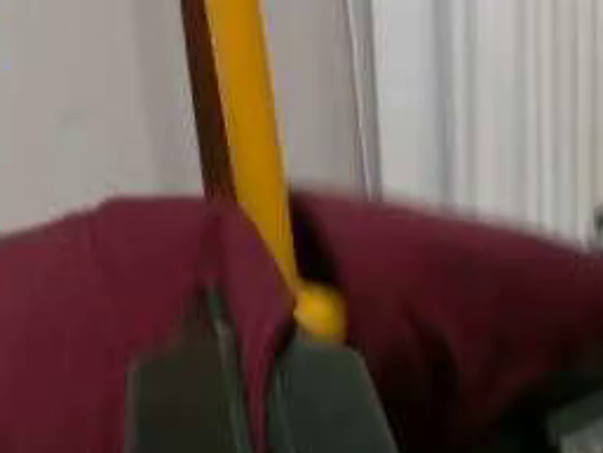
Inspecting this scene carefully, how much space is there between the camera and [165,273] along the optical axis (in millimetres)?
156

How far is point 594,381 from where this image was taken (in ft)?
0.614

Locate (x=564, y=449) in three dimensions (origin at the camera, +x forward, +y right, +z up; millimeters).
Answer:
(185, 59, -39)

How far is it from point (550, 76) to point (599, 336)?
0.768 meters

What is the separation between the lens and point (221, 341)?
127 millimetres

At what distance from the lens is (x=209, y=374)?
0.119 m

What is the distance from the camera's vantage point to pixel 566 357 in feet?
0.617

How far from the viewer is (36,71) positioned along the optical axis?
68.7 centimetres

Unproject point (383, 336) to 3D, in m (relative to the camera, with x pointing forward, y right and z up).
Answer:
(0.169, 0.017, -0.018)

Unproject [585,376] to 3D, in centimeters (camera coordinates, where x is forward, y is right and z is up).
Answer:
(18.8, 6.4, -2.7)

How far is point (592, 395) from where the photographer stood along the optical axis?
18.7cm

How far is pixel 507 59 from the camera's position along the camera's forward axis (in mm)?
934

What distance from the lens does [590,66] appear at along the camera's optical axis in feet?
3.018
